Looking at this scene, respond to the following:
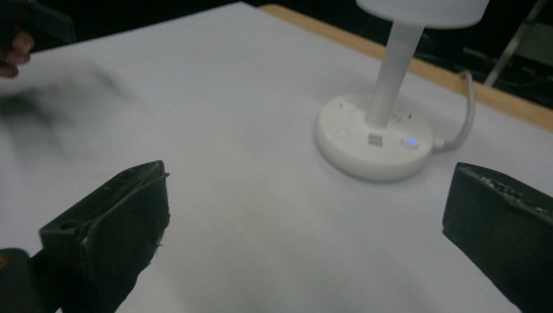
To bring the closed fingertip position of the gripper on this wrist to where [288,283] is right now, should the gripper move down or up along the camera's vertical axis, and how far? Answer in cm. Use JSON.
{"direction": "down", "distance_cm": 8.6}

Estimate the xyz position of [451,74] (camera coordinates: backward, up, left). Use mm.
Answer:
(-474, 137, -296)

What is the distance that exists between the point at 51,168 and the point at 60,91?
0.469ft

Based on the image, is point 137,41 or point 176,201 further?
point 137,41

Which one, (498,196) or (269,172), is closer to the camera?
(498,196)

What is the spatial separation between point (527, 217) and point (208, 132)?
0.948ft

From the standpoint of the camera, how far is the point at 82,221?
5.8 cm

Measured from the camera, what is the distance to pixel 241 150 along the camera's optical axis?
29.9 cm

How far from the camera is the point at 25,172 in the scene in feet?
0.88

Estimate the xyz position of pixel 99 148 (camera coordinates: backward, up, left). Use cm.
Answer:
(-29.4, 0.9, 18.4)

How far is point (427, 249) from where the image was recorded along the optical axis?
22.6 centimetres

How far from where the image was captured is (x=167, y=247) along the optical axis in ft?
0.72

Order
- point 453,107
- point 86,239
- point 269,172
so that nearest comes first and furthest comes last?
point 86,239 → point 269,172 → point 453,107

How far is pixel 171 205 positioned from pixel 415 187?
22.7 cm

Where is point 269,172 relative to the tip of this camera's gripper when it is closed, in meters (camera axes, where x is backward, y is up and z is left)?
(-0.166, -0.010, 0.015)

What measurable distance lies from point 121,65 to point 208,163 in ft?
0.81

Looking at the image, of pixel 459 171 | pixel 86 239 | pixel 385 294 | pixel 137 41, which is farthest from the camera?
pixel 137 41

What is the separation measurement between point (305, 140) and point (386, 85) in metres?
0.10

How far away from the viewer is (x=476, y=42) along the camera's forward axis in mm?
1744

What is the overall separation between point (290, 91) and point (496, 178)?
322mm

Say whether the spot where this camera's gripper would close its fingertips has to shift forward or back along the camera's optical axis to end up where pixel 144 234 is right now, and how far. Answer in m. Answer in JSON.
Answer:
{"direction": "back", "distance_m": 0.039}

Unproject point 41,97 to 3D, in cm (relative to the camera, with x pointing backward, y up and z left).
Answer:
(-35.2, 7.4, 29.4)

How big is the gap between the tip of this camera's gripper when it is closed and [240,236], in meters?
0.14

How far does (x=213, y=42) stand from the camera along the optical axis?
1.572ft

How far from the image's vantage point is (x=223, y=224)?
236 mm

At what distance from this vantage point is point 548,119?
39.3 cm

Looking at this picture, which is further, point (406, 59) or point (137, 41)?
point (137, 41)
